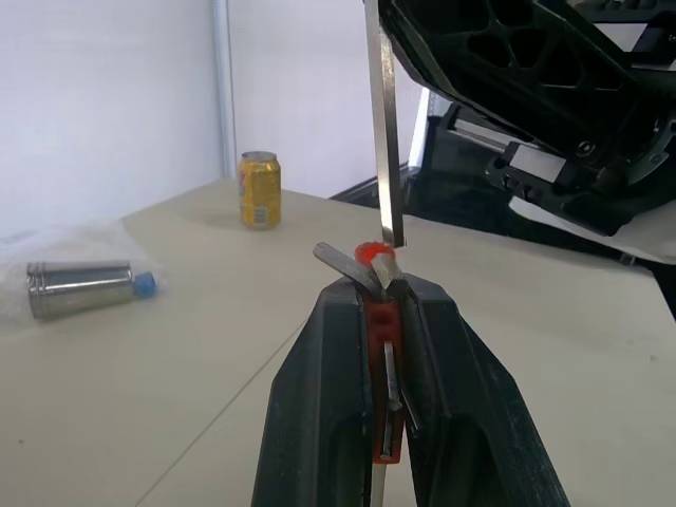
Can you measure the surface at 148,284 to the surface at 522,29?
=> Approximately 47.1 centimetres
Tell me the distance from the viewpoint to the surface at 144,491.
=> Approximately 27.2 centimetres
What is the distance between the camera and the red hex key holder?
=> Approximately 7.6 centimetres
